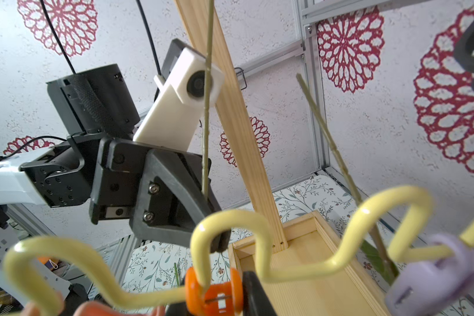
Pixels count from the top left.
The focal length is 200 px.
distance camera the orange clip at (213,299) Answer: 2.9 in
How far left or right of the fingertips is the orange clip at (213,299)? Answer: 0.1 in left
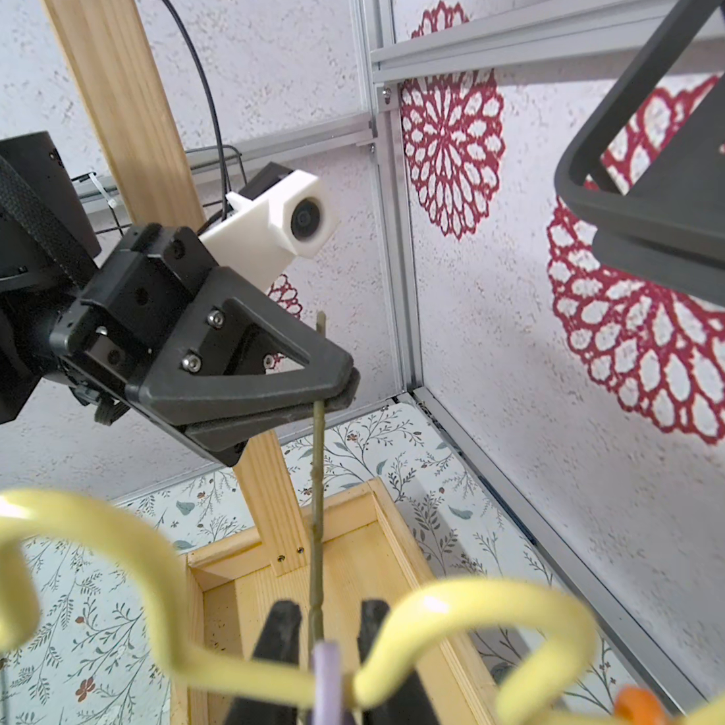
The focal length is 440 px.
distance camera the lilac clip at (326,673) Answer: 2.7 in
